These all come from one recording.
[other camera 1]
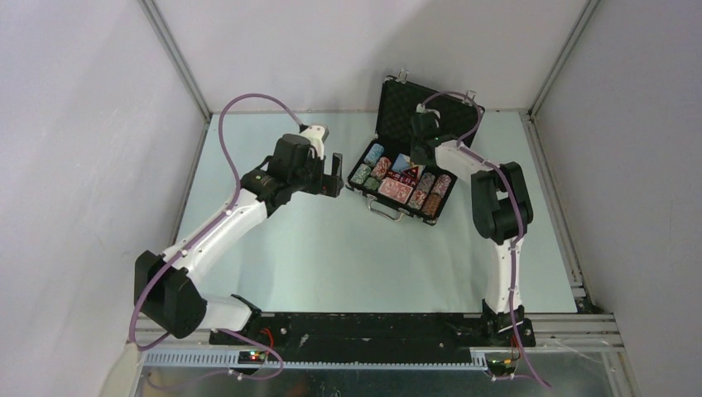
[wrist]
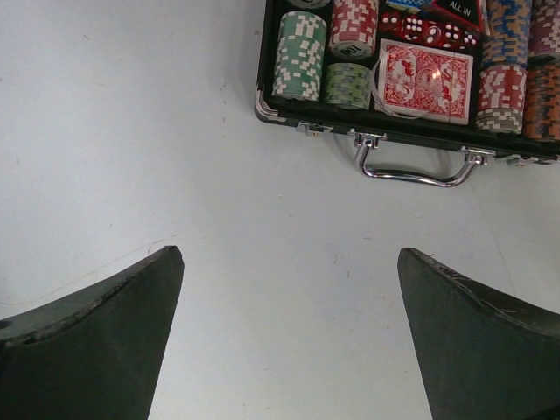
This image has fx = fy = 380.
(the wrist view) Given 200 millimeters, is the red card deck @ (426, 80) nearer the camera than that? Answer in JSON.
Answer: {"estimate": false}
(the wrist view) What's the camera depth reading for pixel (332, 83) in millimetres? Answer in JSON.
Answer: {"estimate_mm": 307}
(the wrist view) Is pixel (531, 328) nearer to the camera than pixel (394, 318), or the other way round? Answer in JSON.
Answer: {"estimate": "pixel (531, 328)"}
